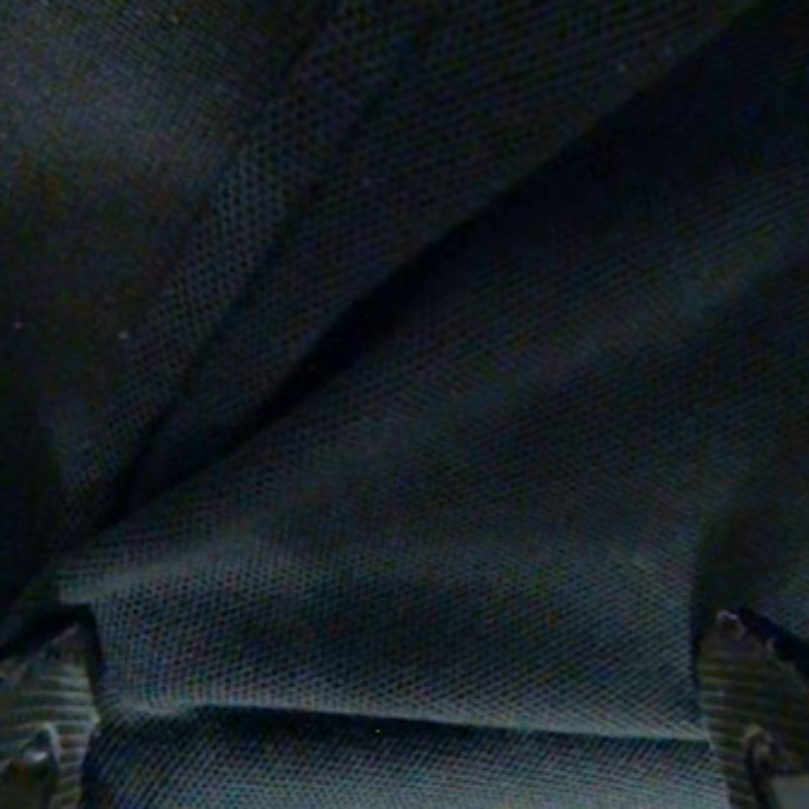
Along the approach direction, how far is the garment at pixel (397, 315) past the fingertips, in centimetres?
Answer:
1.7 centimetres.
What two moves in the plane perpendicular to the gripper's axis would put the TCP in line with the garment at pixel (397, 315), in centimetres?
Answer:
Right: 0.1 centimetres and up: 3.8 centimetres.
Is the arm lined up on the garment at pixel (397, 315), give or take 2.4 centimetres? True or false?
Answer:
False.
